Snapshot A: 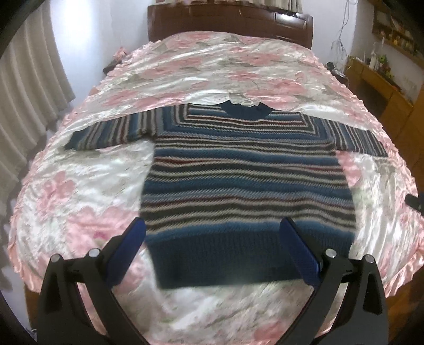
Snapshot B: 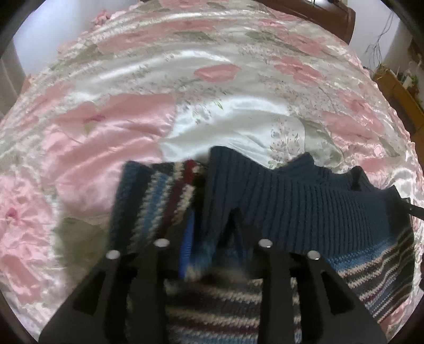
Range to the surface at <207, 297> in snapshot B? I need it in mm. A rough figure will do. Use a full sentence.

Relative to the camera, the surface at <207, 297> in snapshot B sits at a depth of 100 mm.

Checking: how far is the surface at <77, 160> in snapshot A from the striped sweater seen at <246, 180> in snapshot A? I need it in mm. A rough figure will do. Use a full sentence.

The estimated distance from the striped sweater seen at <246, 180> in snapshot A to the surface at <77, 160> in snapshot A is 476 mm.

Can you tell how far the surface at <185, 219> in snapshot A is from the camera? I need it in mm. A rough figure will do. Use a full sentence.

The surface at <185, 219> in snapshot A lies at roughly 286 mm from the camera.

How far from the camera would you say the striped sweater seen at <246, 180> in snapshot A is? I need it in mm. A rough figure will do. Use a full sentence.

The camera sees the striped sweater seen at <246, 180> in snapshot A at a depth of 345 mm.

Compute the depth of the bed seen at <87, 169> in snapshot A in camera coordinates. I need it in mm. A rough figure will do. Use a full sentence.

The camera sees the bed seen at <87, 169> in snapshot A at a depth of 344 mm.

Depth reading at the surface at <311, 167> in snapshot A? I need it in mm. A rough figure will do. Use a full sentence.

The depth of the surface at <311, 167> in snapshot A is 368 mm.

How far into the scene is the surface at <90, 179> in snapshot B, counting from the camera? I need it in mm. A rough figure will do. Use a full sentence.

The depth at the surface at <90, 179> in snapshot B is 131 mm.

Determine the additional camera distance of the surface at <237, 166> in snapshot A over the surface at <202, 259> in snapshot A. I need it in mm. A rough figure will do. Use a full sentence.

The surface at <237, 166> in snapshot A sits deeper in the scene than the surface at <202, 259> in snapshot A, by 125 mm.

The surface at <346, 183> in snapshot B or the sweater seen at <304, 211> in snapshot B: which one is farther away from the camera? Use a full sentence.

Comparing how far the surface at <346, 183> in snapshot B and the sweater seen at <304, 211> in snapshot B are from the camera, the farther is the surface at <346, 183> in snapshot B.

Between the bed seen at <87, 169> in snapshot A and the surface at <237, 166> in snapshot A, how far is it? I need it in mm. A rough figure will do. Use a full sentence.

The Euclidean distance from the surface at <237, 166> in snapshot A to the bed seen at <87, 169> in snapshot A measures 393 mm.

